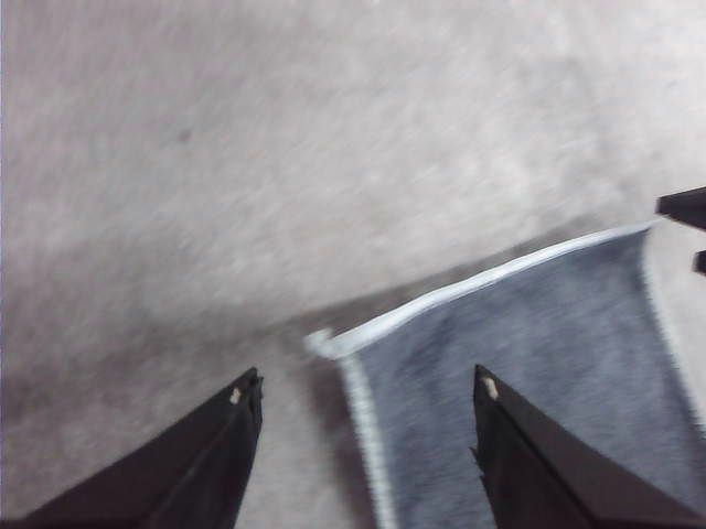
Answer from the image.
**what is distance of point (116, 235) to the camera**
Around 146 mm.

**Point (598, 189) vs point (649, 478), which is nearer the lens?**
Point (649, 478) sits closer.

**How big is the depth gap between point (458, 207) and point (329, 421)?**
About 68 mm.

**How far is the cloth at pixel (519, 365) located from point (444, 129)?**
Roughly 119 mm.

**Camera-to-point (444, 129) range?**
247 mm or so.

